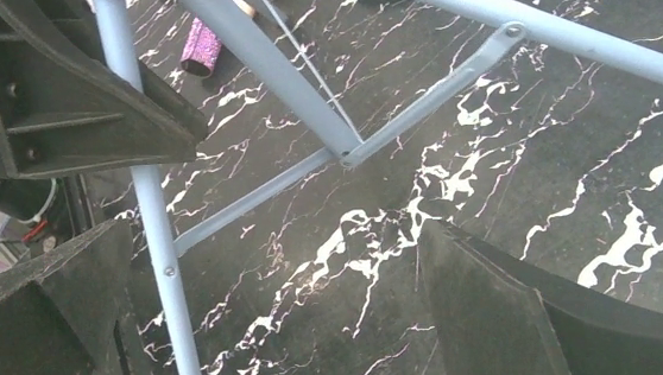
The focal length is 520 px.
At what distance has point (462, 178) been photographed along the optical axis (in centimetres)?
35.4

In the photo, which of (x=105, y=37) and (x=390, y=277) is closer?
(x=105, y=37)

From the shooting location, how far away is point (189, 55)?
523mm

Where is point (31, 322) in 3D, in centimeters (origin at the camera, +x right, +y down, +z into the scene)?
(-5.2, 2.4, 8.6)

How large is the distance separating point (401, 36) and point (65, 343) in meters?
0.39

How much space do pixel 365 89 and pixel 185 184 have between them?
0.20 meters

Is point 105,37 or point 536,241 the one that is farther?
point 536,241

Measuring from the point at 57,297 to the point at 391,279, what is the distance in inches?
10.65

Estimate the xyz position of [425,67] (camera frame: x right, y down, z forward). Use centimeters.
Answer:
(7.3, -9.5, 41.1)

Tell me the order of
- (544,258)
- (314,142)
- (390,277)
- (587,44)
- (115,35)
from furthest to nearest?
(314,142)
(390,277)
(544,258)
(587,44)
(115,35)

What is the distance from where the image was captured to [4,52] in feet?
0.64

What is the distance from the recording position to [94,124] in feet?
0.71

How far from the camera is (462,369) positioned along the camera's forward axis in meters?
0.12

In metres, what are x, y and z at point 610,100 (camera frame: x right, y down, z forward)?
(0.170, -0.054, 0.329)

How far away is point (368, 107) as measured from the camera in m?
0.42

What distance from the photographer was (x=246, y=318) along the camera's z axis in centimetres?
38.9

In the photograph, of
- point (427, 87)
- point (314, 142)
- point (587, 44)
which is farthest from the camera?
point (314, 142)

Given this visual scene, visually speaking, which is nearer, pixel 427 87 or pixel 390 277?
pixel 390 277

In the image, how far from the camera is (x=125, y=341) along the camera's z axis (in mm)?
445

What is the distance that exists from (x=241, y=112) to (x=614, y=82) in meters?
0.31

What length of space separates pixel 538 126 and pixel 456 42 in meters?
0.10

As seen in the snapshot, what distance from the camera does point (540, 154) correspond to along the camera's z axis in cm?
33.6

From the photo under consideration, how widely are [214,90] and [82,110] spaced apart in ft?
1.09
